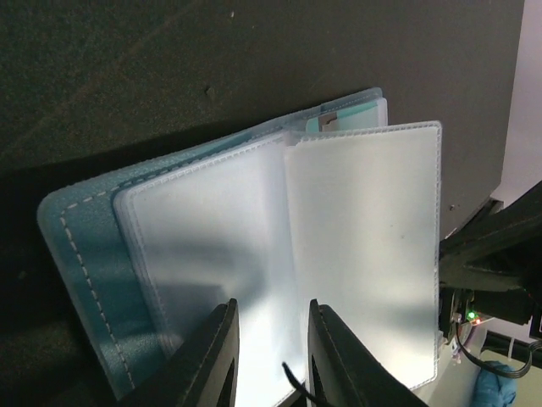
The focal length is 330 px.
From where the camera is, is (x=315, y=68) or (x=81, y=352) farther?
(x=315, y=68)

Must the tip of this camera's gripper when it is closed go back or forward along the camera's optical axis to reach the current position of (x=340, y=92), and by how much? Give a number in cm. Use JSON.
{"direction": "forward", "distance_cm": 4.8}

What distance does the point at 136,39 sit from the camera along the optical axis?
2.99 inches

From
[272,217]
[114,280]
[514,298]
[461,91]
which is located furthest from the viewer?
[514,298]

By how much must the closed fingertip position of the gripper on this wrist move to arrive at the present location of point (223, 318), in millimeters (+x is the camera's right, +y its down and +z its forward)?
(-12, -6, -16)

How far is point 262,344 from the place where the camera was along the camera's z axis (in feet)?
0.353

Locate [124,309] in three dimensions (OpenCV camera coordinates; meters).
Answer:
(-0.033, 0.023, 0.074)

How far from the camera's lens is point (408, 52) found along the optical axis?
0.193 metres

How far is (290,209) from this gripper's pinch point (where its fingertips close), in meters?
0.034

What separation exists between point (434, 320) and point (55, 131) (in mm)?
125

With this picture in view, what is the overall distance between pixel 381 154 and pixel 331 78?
0.055m

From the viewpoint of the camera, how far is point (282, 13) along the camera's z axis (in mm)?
110

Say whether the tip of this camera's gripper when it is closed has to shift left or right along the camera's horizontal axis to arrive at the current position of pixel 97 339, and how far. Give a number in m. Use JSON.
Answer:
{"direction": "left", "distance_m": 0.039}

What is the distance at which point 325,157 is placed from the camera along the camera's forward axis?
9.9 centimetres

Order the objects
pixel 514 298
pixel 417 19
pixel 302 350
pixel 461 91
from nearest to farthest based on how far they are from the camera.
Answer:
pixel 302 350 < pixel 417 19 < pixel 461 91 < pixel 514 298

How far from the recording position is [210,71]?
0.092 m

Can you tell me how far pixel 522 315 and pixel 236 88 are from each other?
1.360ft

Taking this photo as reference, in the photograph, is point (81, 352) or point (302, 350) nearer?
point (81, 352)

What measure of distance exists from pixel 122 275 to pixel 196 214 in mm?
21

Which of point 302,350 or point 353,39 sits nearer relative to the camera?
point 302,350

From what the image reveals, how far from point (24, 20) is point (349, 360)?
0.283ft

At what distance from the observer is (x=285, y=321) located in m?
0.114

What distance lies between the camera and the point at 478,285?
13.6 centimetres

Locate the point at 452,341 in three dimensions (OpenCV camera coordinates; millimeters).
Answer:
(219, 163, 399)

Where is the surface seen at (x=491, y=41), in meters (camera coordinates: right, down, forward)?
(0.240, -0.179, 0.359)

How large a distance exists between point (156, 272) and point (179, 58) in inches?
2.12

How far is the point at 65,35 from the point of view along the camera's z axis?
0.214ft
